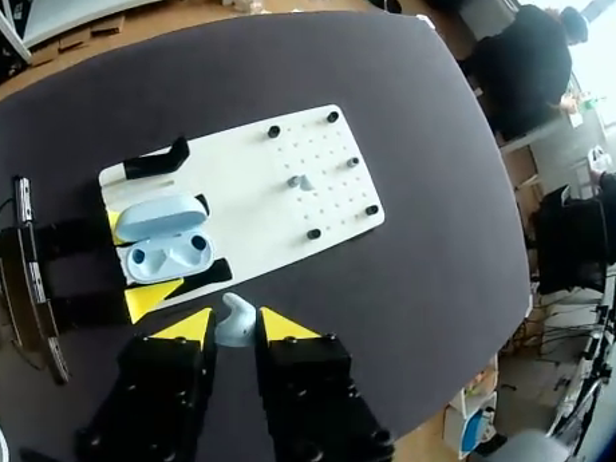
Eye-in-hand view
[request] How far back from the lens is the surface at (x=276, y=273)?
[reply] 29.6 centimetres
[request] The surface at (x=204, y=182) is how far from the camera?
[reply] 27.3 centimetres
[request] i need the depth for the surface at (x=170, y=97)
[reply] 27.5 centimetres
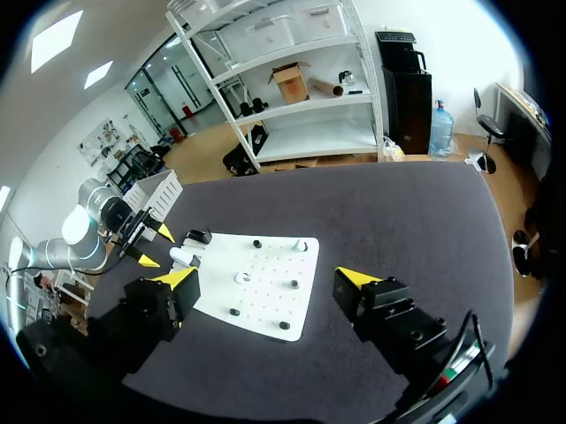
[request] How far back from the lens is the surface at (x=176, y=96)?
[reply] 338.3 centimetres
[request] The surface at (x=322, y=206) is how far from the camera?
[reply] 33.0 centimetres
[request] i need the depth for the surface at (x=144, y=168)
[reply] 227.0 centimetres
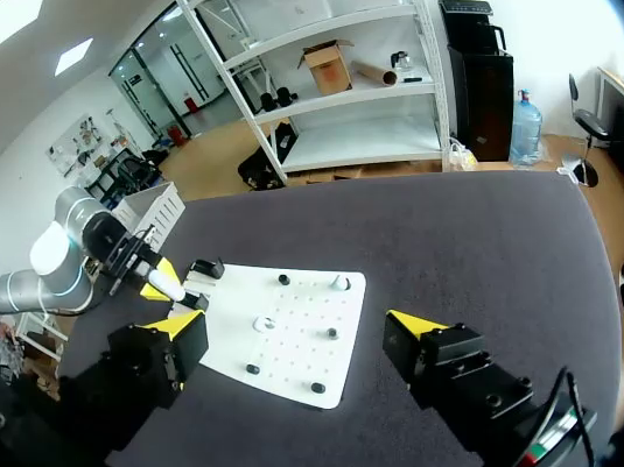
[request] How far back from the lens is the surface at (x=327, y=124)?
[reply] 184.7 centimetres
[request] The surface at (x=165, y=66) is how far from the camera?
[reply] 296.5 centimetres
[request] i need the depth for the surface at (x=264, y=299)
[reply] 31.1 centimetres
